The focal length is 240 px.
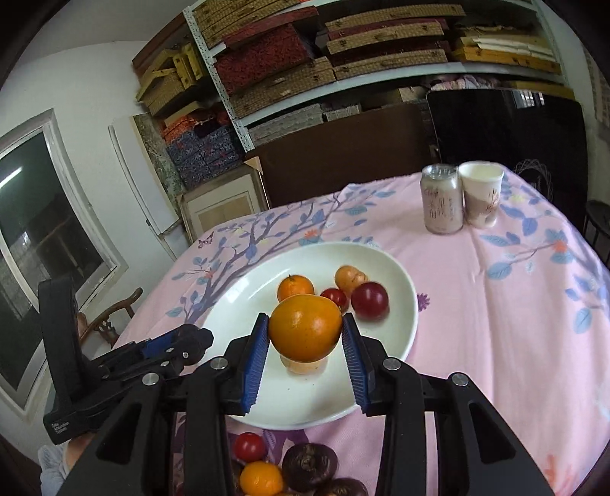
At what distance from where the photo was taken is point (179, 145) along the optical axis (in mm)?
1257

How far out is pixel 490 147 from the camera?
682 mm

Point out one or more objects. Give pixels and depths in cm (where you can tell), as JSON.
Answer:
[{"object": "red tomato", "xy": [250, 447], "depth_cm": 14.8}, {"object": "drink can", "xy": [441, 198], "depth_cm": 27.6}, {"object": "dark wrinkled fruit", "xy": [310, 466]}, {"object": "orange fruit", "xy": [305, 328], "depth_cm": 10.7}, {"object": "paper cup", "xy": [481, 193], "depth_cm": 24.4}]

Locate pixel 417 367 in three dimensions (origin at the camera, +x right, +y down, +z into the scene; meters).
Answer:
(0.101, 0.098, 0.181)

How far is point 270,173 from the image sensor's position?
1141 mm

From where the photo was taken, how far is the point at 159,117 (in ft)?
3.843

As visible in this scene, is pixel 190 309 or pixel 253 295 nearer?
pixel 253 295

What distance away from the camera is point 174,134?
1.222 meters

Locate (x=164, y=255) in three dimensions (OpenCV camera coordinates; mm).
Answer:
(-909, -37, 1322)

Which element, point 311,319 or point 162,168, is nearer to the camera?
point 311,319

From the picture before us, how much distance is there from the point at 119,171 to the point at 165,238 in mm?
552

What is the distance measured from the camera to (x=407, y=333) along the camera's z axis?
180 millimetres

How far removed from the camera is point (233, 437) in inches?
7.07

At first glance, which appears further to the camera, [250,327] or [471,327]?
[250,327]

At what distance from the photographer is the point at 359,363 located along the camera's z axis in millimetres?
82

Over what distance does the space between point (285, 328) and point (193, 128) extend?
1.567 meters

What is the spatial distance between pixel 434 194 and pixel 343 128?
828 millimetres

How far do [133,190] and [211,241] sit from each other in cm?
99.0
